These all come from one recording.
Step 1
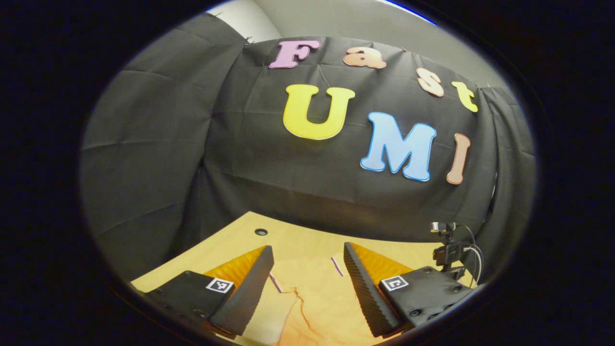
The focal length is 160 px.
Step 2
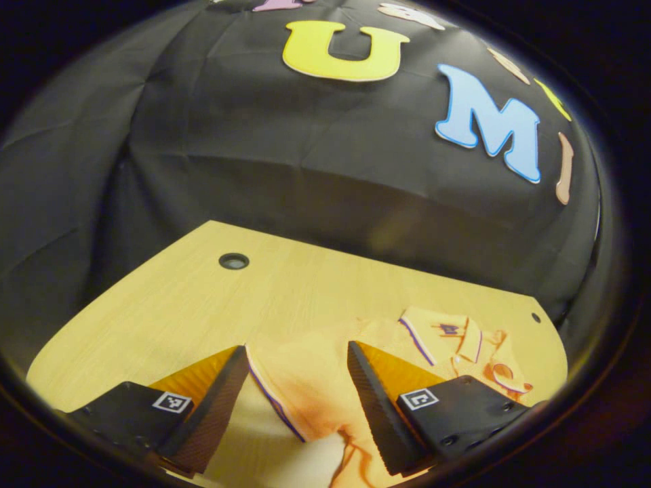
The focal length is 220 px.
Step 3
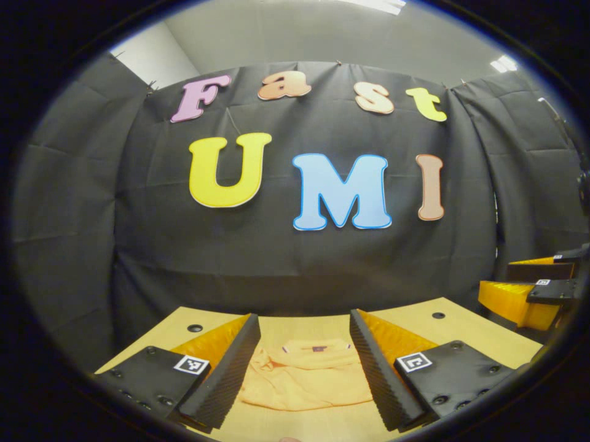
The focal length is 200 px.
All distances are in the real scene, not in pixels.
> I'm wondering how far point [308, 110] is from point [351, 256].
Straight line: 0.731 metres.
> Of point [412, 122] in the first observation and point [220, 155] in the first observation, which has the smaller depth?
Going with point [412, 122] in the first observation.
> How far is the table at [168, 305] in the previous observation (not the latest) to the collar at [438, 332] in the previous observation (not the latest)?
Roughly 0.419 metres.
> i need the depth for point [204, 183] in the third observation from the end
0.903 metres or so.
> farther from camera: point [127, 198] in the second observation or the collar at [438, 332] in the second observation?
Point [127, 198] in the second observation is further.
